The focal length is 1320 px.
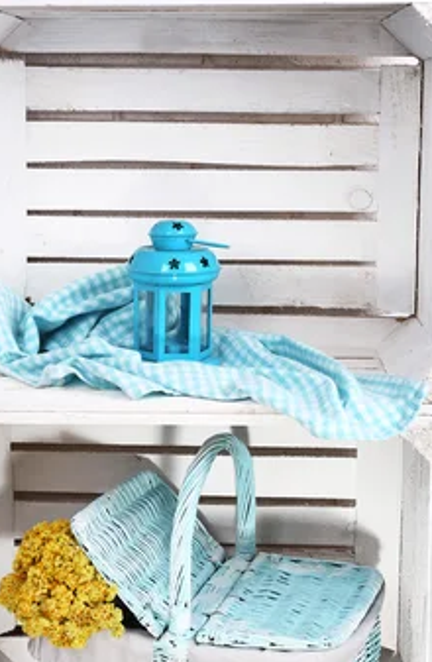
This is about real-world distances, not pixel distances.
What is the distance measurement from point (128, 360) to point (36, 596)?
0.33 meters

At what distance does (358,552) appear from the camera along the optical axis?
205 centimetres

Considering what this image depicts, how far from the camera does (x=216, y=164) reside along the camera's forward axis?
194 centimetres

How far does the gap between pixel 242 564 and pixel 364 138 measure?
0.65m

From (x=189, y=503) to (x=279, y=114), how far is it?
0.61 meters

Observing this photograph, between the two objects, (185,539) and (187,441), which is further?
(187,441)

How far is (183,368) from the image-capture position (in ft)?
5.50

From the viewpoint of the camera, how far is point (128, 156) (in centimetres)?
194

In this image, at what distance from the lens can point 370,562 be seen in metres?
2.04

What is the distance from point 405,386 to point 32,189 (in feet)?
2.14

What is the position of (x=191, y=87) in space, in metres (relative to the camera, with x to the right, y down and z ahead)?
(-0.04, -0.36, 1.92)

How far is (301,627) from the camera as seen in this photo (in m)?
1.73

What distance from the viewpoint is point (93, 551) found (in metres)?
1.70

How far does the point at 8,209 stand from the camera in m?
1.94

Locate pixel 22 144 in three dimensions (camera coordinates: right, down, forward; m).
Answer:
(-0.28, -0.27, 1.92)

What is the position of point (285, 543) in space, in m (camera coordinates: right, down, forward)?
(0.11, 0.33, 2.06)

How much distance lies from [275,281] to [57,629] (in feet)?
1.99

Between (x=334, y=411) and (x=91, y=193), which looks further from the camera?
(x=91, y=193)

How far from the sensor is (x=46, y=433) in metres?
2.03

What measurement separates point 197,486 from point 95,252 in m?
0.45

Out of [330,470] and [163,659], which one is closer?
[163,659]
